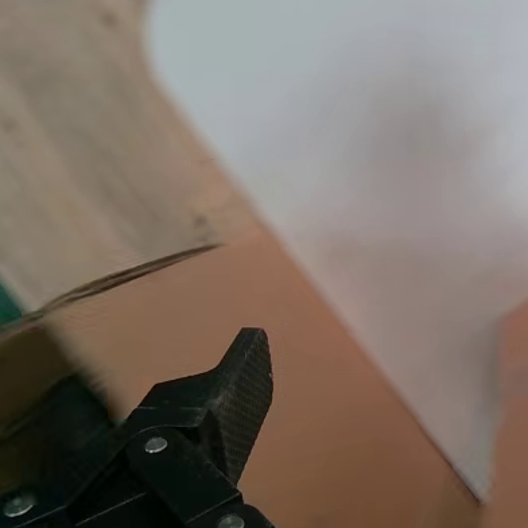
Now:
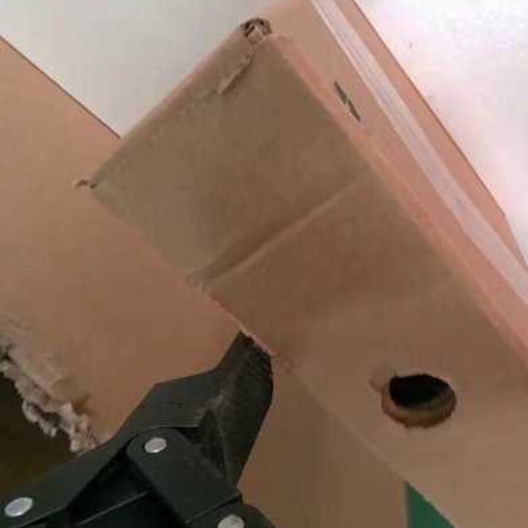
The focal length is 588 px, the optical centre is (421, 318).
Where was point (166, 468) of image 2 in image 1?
on the gripper
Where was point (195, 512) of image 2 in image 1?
on the gripper
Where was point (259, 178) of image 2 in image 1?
out of view
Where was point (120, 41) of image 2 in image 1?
[424, 305]
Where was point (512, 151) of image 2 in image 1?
out of view
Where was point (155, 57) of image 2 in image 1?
[446, 319]
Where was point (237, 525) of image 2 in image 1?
on the gripper
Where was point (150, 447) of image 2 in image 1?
on the gripper
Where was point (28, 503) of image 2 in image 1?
on the gripper
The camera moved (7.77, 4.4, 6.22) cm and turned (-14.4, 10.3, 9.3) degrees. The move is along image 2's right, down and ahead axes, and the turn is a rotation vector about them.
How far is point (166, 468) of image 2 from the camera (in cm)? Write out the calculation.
Same point in image 1: it moves with the camera, so can't triangulate
Estimated depth ≈ 9.9 cm
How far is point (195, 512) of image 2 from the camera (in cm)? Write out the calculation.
Same point in image 1: it moves with the camera, so can't triangulate
Estimated depth ≈ 8.9 cm
